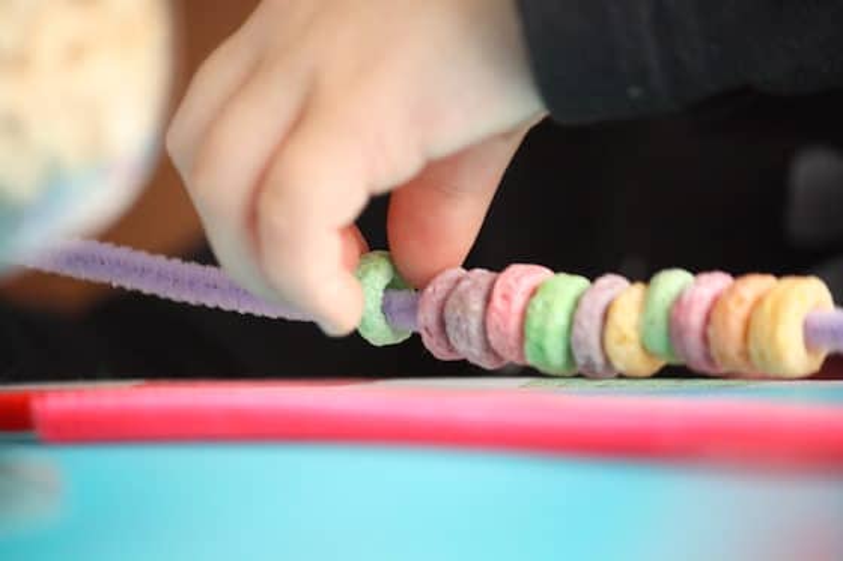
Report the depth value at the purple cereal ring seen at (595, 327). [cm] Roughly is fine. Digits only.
24
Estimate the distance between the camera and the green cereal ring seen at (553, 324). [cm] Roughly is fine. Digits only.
24
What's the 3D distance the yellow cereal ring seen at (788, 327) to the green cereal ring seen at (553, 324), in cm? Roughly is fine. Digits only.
3
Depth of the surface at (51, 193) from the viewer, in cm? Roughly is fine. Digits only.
25
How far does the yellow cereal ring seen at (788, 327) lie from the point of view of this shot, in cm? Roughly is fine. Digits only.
23
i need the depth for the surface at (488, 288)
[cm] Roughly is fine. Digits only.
25
